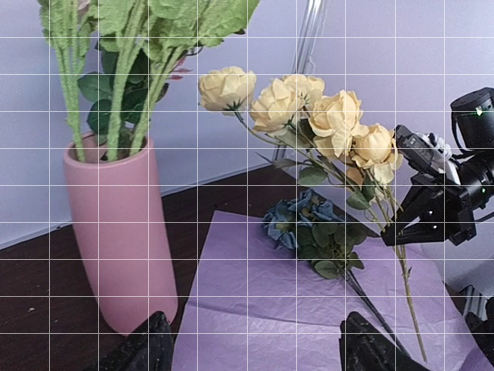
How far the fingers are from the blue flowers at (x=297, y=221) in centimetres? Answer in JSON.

{"answer_cm": 41.1}

